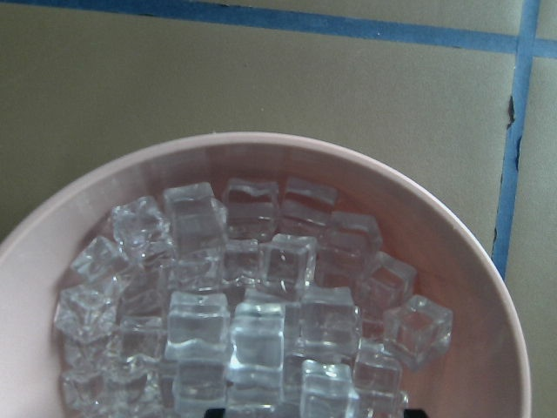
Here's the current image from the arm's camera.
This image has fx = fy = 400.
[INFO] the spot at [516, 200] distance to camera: 24.2 centimeters.
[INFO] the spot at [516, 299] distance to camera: 24.8 centimeters.
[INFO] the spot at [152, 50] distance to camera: 21.4 centimeters.
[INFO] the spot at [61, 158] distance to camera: 21.6 centimeters.
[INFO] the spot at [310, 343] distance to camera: 17.5 centimeters.
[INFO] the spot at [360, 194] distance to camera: 16.4 centimeters.
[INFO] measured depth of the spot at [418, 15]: 22.5 centimeters.
